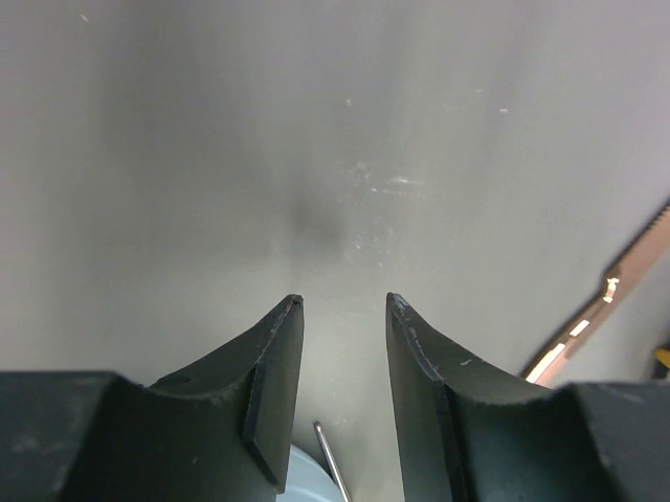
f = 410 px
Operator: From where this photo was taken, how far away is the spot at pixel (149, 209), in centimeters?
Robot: 14.5
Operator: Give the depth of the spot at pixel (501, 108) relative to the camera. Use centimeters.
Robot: 16.3
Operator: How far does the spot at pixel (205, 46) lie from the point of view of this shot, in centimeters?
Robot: 12.9
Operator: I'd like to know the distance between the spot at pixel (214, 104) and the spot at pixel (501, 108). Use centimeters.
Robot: 11.1
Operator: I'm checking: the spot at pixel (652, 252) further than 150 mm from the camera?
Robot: yes
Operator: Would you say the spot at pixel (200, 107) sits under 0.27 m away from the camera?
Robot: yes
